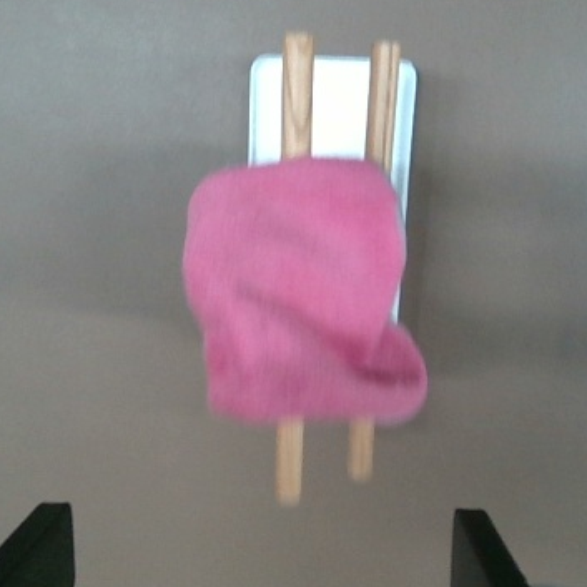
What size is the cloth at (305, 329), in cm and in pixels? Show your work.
True size ≈ 11.7 cm
Endpoints: (278, 165), (320, 419)
Size in the image = √((320 − 278)² + (419 − 165)²) = 257 px
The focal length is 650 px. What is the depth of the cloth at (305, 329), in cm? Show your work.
Depth = focal length × true size / size in the image = 650 × 11.7 / 257 = 29.6 cm
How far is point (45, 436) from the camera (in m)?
0.494
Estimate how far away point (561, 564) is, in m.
0.510
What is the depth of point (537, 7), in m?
0.401
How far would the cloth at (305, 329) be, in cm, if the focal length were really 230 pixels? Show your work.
Depth = focal length × true size / size in the image = 230 × 11.7 / 257 = 10.5 cm
